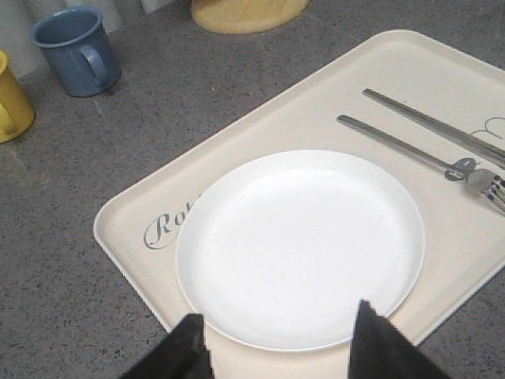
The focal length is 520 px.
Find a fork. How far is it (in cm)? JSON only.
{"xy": [483, 181], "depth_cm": 40.9}
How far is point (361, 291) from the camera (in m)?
0.37
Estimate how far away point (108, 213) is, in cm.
44.2
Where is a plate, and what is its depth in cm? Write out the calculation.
Location: (303, 234)
Edge pixels: (176, 251), (423, 251)
Size in the image = 423 - 176 = 247 px
True size ≈ 18.2 cm
Depth = focal length * true size / size in the image = 520 * 18.2 / 247 = 38.3 cm
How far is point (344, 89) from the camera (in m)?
0.52
